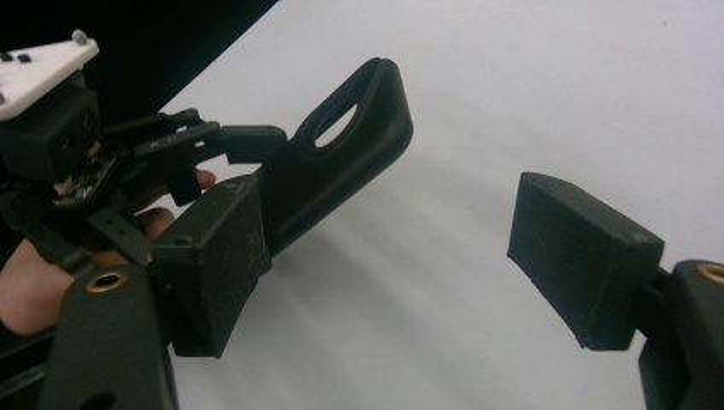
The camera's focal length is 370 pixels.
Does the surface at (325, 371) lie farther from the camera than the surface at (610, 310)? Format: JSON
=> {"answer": true}
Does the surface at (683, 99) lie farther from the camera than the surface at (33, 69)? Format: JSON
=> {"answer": true}
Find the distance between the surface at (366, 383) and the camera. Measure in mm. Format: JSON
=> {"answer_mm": 218}
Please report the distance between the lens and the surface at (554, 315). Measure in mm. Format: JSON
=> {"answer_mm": 200}
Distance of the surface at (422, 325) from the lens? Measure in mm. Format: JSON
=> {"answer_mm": 223}
